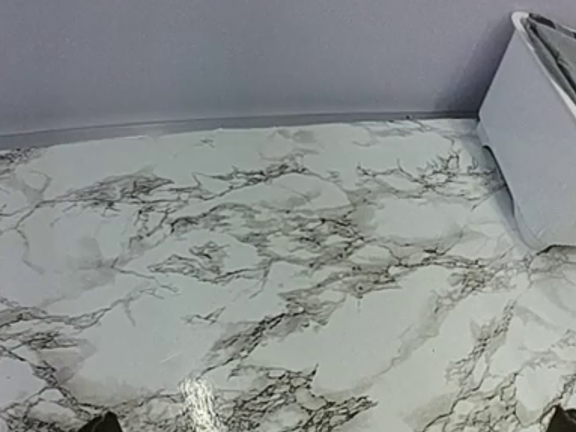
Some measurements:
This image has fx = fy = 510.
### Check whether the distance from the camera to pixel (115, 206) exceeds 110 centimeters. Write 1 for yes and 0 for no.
0

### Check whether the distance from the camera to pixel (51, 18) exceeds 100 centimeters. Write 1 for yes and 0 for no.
0

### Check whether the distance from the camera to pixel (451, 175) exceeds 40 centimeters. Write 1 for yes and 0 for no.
1

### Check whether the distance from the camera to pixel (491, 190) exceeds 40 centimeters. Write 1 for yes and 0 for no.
1

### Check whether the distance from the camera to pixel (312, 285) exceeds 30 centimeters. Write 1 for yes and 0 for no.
1

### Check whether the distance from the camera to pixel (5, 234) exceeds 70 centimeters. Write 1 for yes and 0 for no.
0

